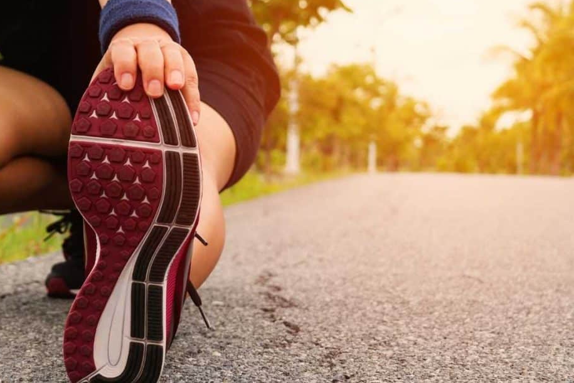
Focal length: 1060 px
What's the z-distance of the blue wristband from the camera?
Roughly 1038 millimeters.
